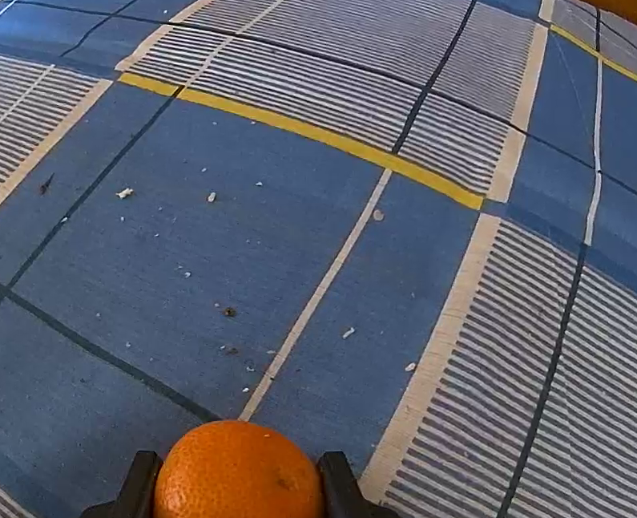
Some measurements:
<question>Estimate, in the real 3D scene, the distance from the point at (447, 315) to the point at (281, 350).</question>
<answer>5.2cm.</answer>
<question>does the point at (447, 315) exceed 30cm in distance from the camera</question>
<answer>No.</answer>
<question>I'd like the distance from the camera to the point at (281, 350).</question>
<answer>13.9cm.</answer>
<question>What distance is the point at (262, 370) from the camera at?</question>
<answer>13.5cm.</answer>
